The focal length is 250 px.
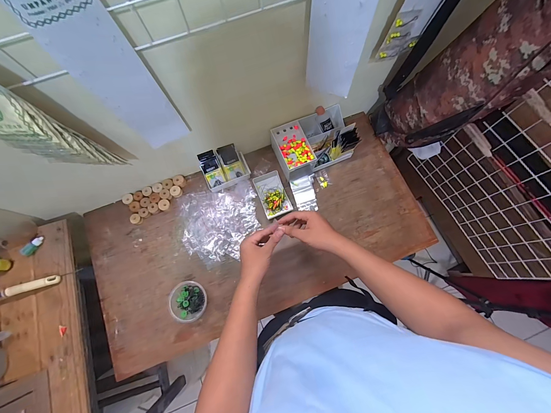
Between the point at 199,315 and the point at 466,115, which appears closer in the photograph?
the point at 466,115

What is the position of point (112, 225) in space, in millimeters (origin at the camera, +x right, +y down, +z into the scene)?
(-510, 60, 768)

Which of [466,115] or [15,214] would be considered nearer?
[466,115]

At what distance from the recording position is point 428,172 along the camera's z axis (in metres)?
1.037

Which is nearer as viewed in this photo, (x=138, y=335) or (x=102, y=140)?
(x=102, y=140)

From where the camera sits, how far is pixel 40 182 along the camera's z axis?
70.0cm

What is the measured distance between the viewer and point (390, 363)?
0.246 m

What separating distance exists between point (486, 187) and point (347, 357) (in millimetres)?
861

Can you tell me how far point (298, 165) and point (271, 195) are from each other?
0.127 m

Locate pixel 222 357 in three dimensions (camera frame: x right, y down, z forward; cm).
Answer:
(-9.3, 26.2, 42.6)

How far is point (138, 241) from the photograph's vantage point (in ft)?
2.473

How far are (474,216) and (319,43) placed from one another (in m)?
0.893

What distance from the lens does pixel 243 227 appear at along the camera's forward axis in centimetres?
75.5

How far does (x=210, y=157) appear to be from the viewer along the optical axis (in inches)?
29.30

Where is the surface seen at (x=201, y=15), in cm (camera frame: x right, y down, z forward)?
(-11.5, -29.5, 37.9)

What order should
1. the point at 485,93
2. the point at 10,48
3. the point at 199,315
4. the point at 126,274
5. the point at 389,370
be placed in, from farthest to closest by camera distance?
the point at 126,274 → the point at 199,315 → the point at 485,93 → the point at 10,48 → the point at 389,370

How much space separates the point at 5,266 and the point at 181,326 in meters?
0.475

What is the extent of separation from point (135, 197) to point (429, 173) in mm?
1125

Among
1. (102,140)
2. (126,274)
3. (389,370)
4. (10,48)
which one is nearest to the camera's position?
(389,370)

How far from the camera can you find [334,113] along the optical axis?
771mm

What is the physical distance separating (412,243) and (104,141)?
84.0cm

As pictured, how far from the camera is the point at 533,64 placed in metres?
0.393

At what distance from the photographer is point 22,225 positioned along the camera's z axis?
68.2 centimetres
